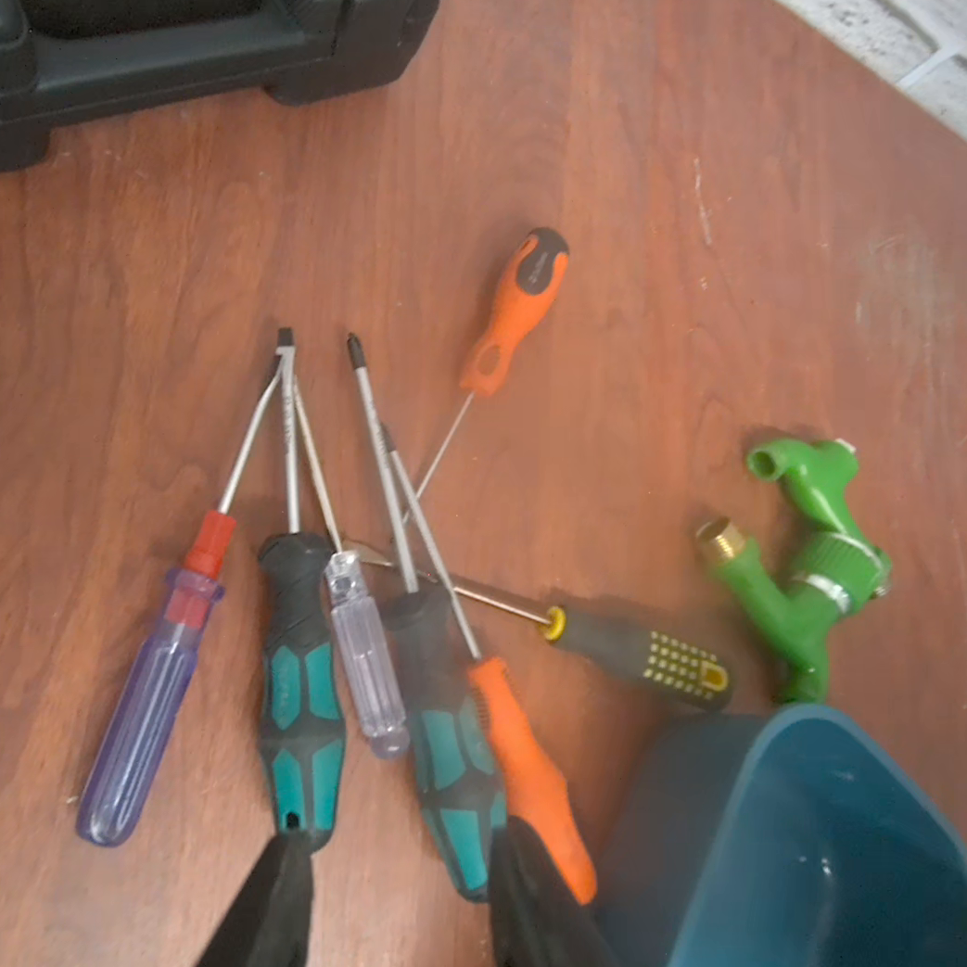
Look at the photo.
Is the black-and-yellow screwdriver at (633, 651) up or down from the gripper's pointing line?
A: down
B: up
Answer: A
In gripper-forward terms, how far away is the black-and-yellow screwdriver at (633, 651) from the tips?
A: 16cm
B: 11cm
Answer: A
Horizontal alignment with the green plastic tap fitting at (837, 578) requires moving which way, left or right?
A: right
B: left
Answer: A
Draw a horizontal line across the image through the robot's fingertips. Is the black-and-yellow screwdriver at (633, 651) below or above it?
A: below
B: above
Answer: B
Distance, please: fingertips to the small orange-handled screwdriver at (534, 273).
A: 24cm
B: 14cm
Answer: A
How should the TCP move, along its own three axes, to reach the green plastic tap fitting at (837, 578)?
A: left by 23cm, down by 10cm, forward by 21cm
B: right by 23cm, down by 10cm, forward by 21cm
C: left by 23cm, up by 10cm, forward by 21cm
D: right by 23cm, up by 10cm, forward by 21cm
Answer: B
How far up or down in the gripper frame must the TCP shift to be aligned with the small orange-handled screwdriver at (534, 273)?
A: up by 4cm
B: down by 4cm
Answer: A
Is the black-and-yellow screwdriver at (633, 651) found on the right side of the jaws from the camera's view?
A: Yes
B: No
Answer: A
